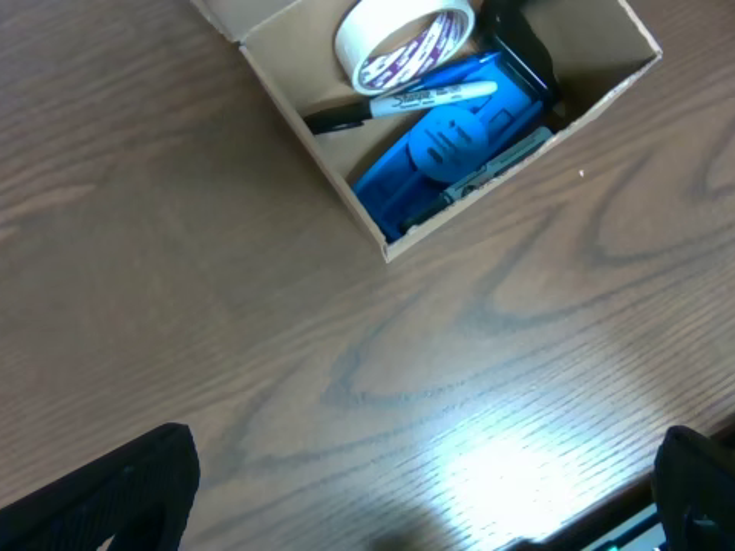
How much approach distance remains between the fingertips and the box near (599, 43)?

26.8 cm

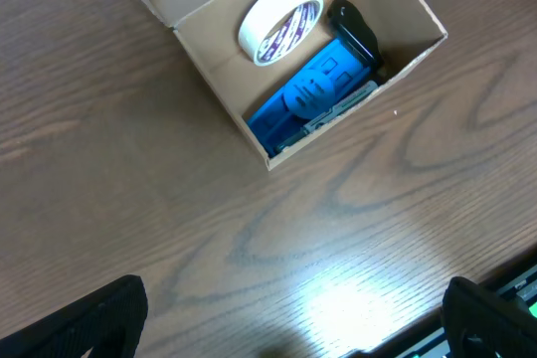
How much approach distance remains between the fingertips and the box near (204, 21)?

24.0 cm

